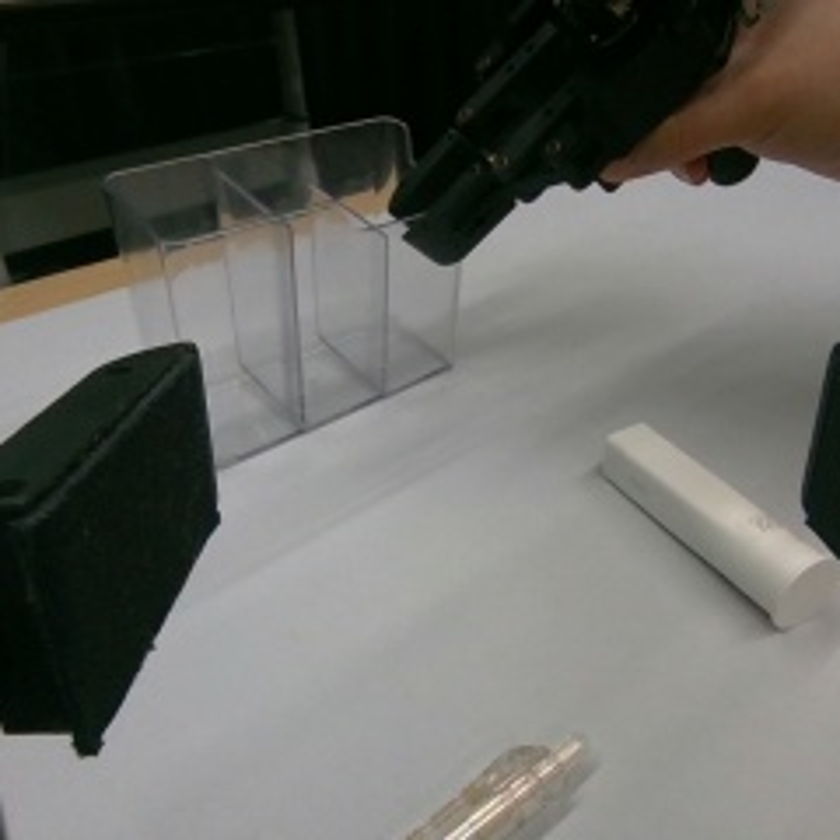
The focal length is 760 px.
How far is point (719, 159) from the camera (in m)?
0.310
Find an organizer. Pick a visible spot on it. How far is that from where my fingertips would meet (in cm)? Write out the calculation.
Where the fingertips would meet: pixel (492, 387), depth ~ 10.8 cm
Organizer: pixel (281, 278), depth ~ 28.6 cm
Forward = object depth - fingertip depth = 28.6 - 10.8 = 17.8 cm
Right of the fingertips ~ -7.1 cm
Down from the fingertips ~ -4.9 cm
Distance = sqrt(forward**2 + right**2 + down**2) = sqrt(17.8**2 + (-7.1)**2 + (-4.9)**2) = 19.8 cm
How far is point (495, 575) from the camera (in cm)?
25.8
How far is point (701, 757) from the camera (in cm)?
20.3
